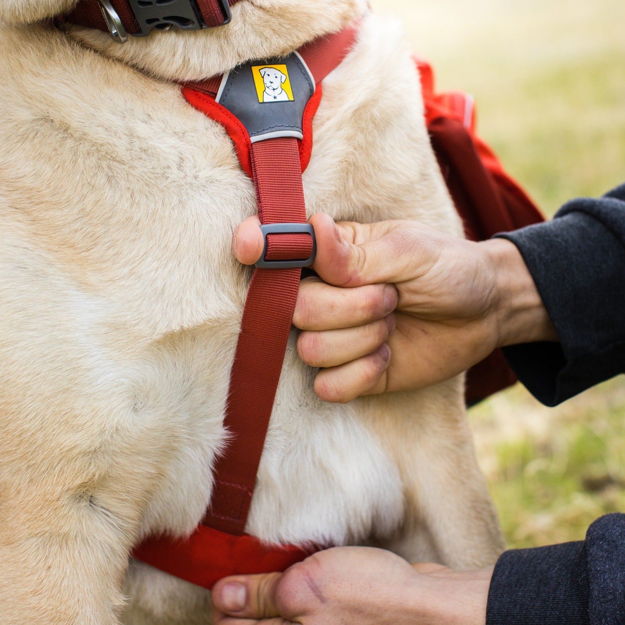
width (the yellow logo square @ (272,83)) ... 1.9 centimetres.
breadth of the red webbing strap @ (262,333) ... 2.3 centimetres.
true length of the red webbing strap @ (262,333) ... 20.4 centimetres.
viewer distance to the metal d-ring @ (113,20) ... 56.6 centimetres.
